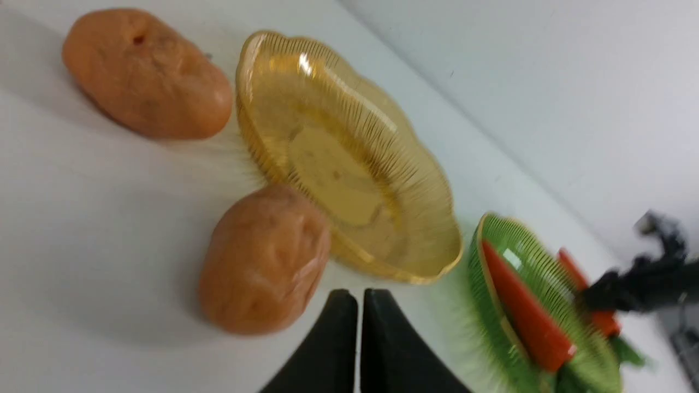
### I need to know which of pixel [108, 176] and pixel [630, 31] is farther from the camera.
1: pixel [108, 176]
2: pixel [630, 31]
2

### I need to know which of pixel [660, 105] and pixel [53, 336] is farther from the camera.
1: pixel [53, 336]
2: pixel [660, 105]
2

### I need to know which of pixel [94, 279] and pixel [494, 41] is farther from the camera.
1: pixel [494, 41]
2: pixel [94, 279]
1

